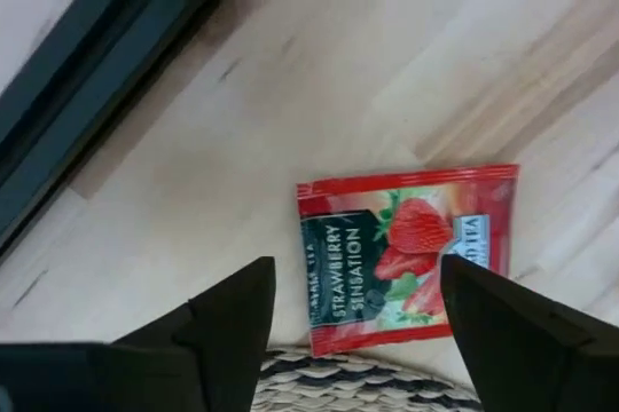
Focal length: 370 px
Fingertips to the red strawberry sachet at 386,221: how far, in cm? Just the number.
2.4
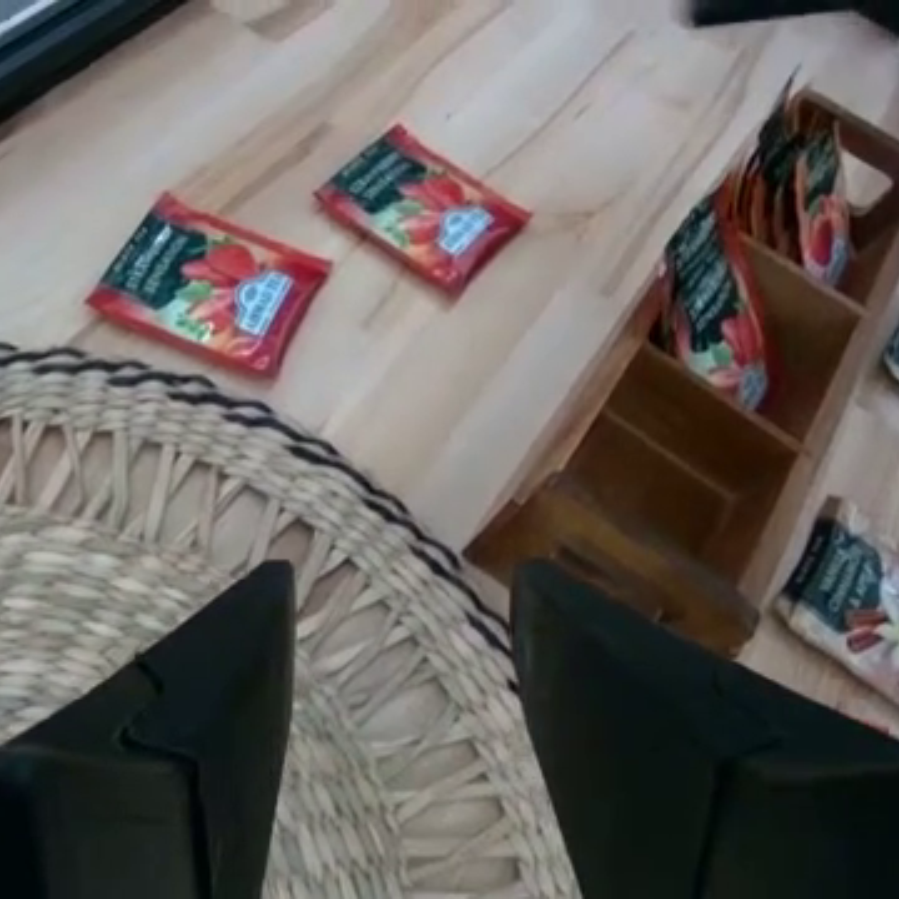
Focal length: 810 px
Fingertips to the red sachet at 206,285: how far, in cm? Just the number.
22.1
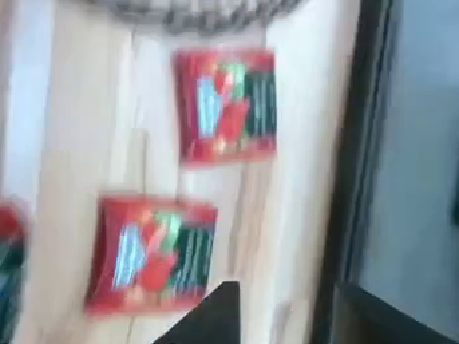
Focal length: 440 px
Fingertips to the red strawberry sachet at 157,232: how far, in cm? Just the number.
14.8
